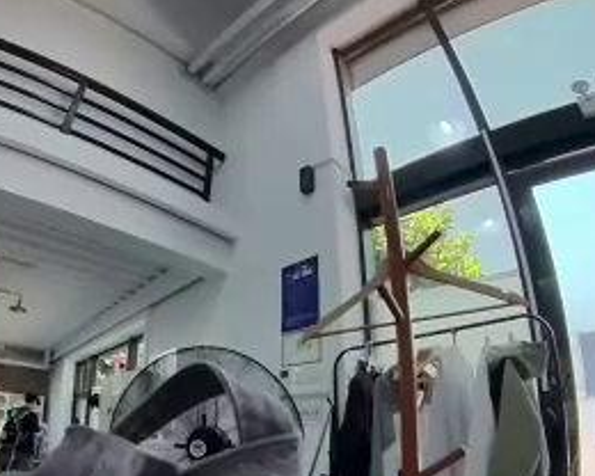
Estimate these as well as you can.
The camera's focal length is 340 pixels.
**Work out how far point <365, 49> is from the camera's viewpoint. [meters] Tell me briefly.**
Point <365, 49> sits 3.25 meters from the camera.

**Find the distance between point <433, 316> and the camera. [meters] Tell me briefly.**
From the lens, point <433, 316> is about 1.79 meters away.

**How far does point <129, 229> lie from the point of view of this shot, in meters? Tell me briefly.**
Looking through the camera, point <129, 229> is about 2.11 meters away.

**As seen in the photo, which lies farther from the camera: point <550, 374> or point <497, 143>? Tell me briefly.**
Of point <550, 374> and point <497, 143>, the one sitting further away is point <497, 143>.

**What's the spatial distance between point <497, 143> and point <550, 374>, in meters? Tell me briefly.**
The real-world distance between point <497, 143> and point <550, 374> is approximately 1.33 meters.

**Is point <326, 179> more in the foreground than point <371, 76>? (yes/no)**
yes

